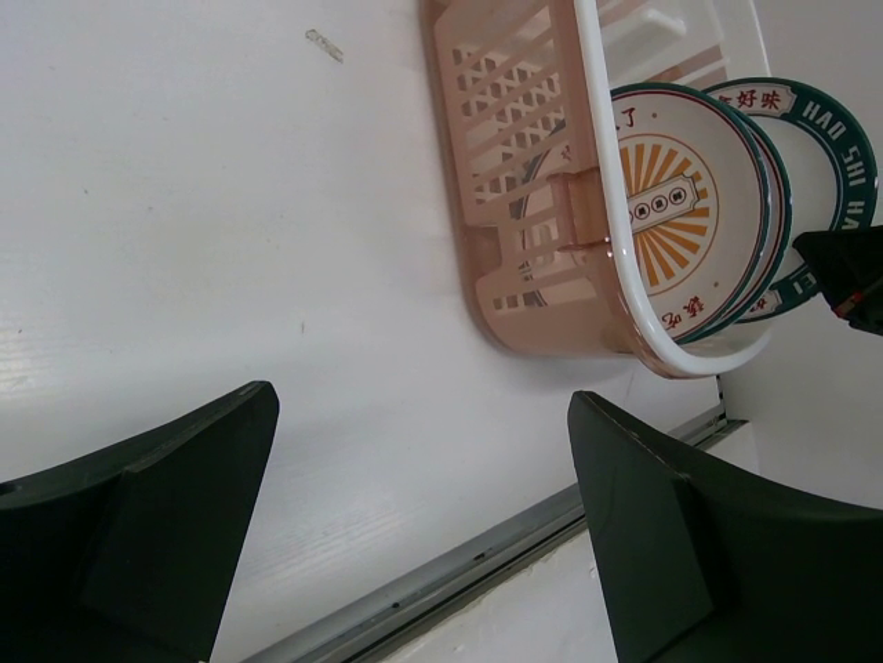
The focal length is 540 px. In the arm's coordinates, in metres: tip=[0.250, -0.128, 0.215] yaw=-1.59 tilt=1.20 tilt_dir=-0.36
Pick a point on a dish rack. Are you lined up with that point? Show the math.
Dish rack: pixel (526, 69)
Spot straight below the gripper: (193, 416)
Error right in the picture ≈ 0.152 m
Error up in the picture ≈ 0.229 m
Picture right, in the arm's axes = (cos(yaw), sin(yaw)) = (cos(-1.59), sin(-1.59)) = (-0.019, -1.000)
Picture up, in the arm's axes = (-sin(yaw), cos(yaw)) = (1.000, -0.019)
Move = error right × picture right + error up × picture up = 0.152 × (-0.019, -1.000) + 0.229 × (1.000, -0.019) = (0.226, -0.156) m
Target = tip + move = (0.250, -0.128) + (0.226, -0.156) = (0.476, -0.284) m
Length of the move = √(0.226² + (-0.156)²) = 0.275 m
Lined up (within 0.02 m)? 0.275 ≥ 0.02, so no
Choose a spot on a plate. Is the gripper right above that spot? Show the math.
Plate: pixel (694, 171)
Spot straight below the gripper: (193, 416)
Error right in the picture ≈ 0.273 m
Error up in the picture ≈ 0.178 m
Picture right, in the arm's axes = (cos(yaw), sin(yaw)) = (cos(-1.59), sin(-1.59)) = (-0.019, -1.000)
Picture up, in the arm's axes = (-sin(yaw), cos(yaw)) = (1.000, -0.019)
Move = error right × picture right + error up × picture up = 0.273 × (-0.019, -1.000) + 0.178 × (1.000, -0.019) = (0.173, -0.276) m
Target = tip + move = (0.250, -0.128) + (0.173, -0.276) = (0.423, -0.404) m
Length of the move = √(0.173² + (-0.276)²) = 0.326 m
Lined up (within 0.02 m)? 0.326 ≥ 0.02, so no
